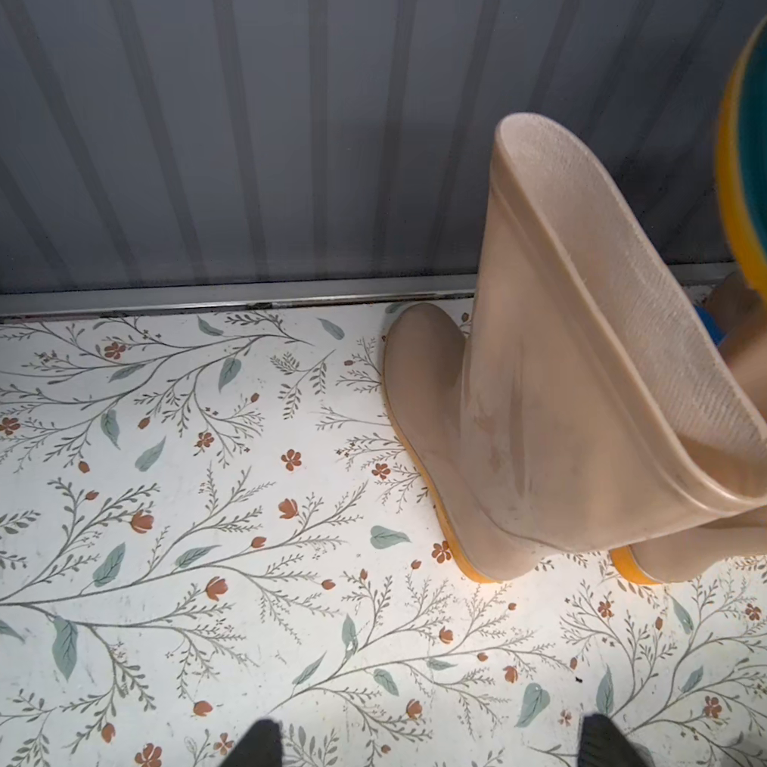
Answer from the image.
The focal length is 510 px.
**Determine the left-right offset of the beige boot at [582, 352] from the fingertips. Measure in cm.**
right by 5.7

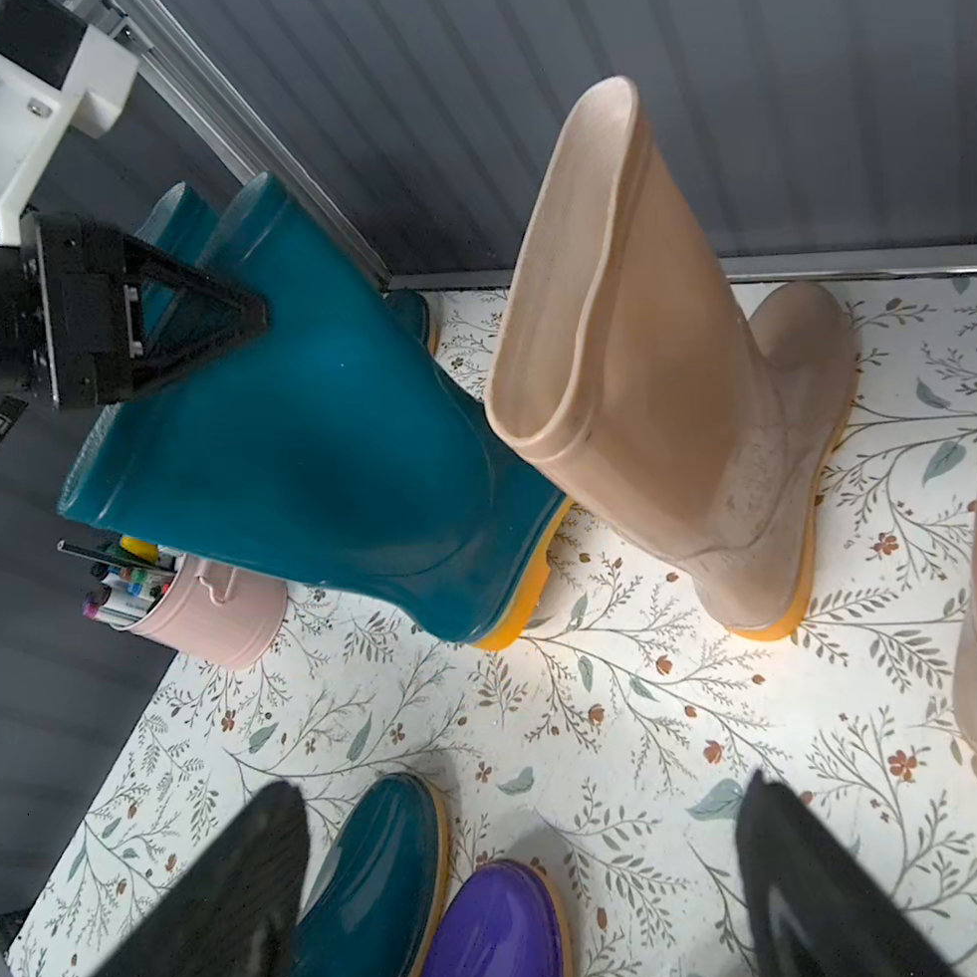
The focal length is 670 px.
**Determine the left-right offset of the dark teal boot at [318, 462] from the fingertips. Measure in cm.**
left by 11.6

